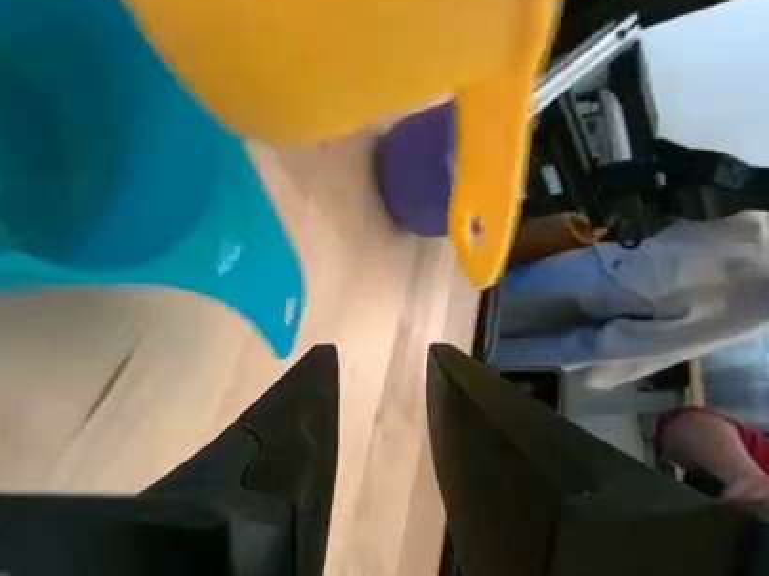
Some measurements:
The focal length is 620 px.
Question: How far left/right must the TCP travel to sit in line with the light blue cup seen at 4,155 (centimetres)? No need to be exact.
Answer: It's 10 cm left.

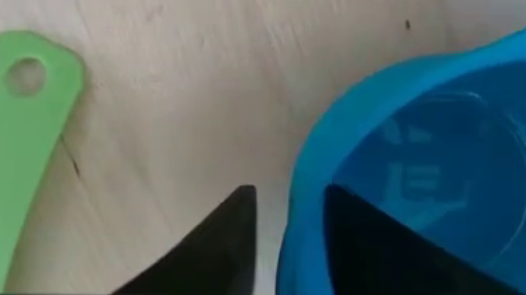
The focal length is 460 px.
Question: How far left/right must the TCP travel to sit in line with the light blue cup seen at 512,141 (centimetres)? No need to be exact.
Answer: It's 6 cm right.

